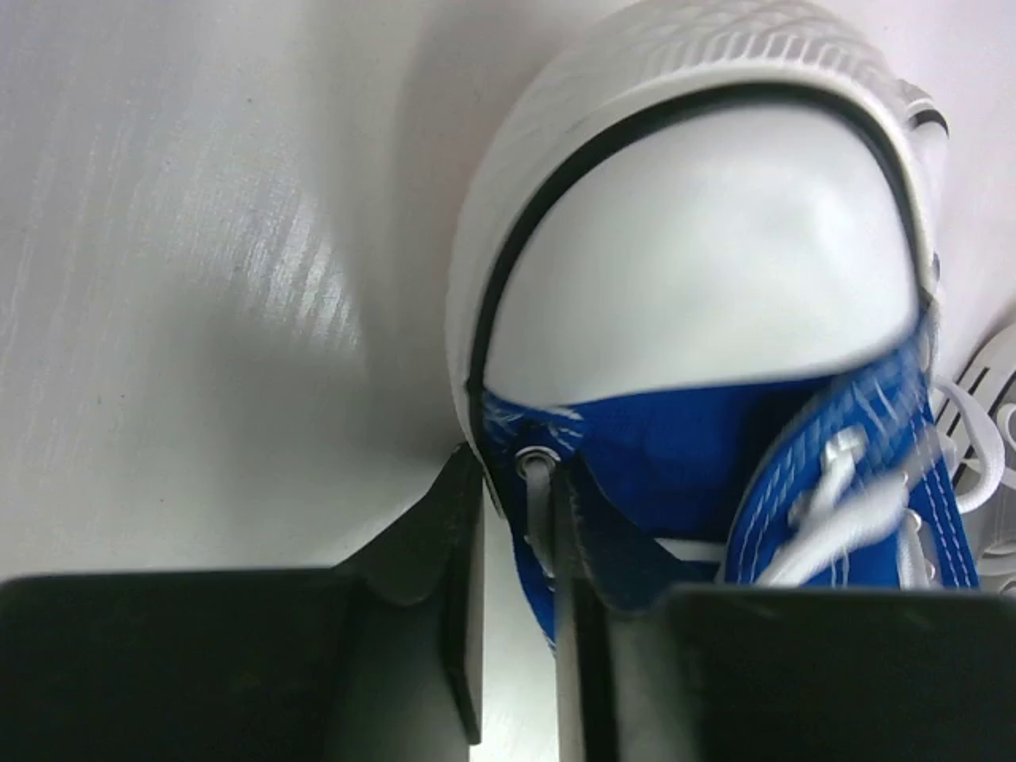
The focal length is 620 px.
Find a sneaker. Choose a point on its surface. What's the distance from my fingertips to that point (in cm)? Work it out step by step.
Where the fingertips would meet: at (519, 462), depth ≈ 14.9 cm
Sneaker: at (692, 286), depth ≈ 9.9 cm
Forward = object depth - fingertip depth = 9.9 - 14.9 = -5.0 cm
Right of the fingertips ≈ 2.7 cm
Down from the fingertips ≈ -3.4 cm
Distance = √(forward² + right² + down²) = √((-5.0)² + 2.7² + (-3.4)²) = 6.6 cm
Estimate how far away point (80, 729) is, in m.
0.029
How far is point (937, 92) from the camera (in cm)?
25.7
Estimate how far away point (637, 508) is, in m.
0.121
